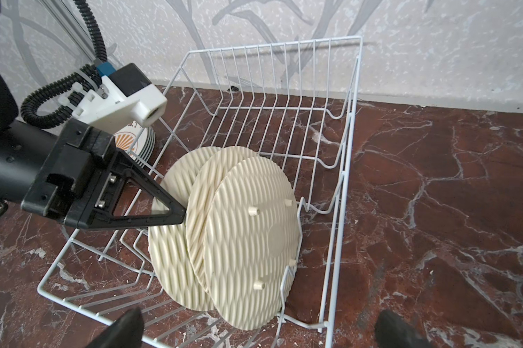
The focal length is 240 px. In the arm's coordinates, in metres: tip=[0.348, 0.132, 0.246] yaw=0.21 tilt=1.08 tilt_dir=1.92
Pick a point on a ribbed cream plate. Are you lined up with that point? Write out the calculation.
Ribbed cream plate: at (251, 238)
Where the gripper would land if it went straight down: (304, 346)
Offset right in the picture ≈ -0.035 m
Offset up in the picture ≈ 0.081 m
Picture right, in the arm's axes = (cos(yaw), sin(yaw)) = (cos(0.21), sin(0.21)) = (0.978, 0.208)
Picture up, in the arm's axes = (-sin(yaw), cos(yaw)) = (-0.208, 0.978)
Move = offset right * picture right + offset up * picture up = -0.035 * (0.978, 0.208) + 0.081 * (-0.208, 0.978) = (-0.051, 0.072) m
Goal = tip + move = (0.348, 0.132) + (-0.051, 0.072) = (0.297, 0.204) m
Distance to move = sqrt((-0.051)^2 + 0.072^2) = 0.088 m
Lined up (within 0.02 m)? 0.088 >= 0.02, so no
